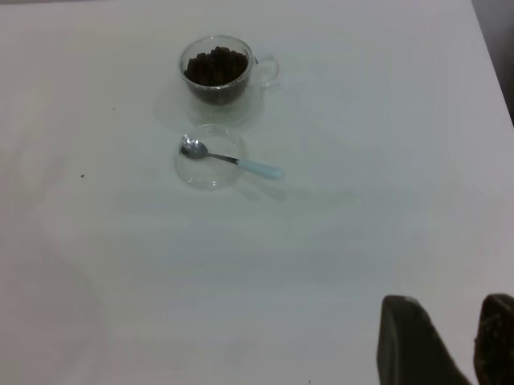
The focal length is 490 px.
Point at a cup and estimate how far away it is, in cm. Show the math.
Position in the image: (217, 95)
Endpoints: (213, 36), (241, 94)
Span in pixels = sqrt((241 - 213)^2 + (94 - 36)^2) = 64 px
Real span ≈ 7.9 cm
Distance = focal length * real span / span in pixels = 490 * 7.9 / 64 = 60.5 cm
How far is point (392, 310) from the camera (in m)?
0.113
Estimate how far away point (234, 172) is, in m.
0.568
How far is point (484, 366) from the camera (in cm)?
12.4
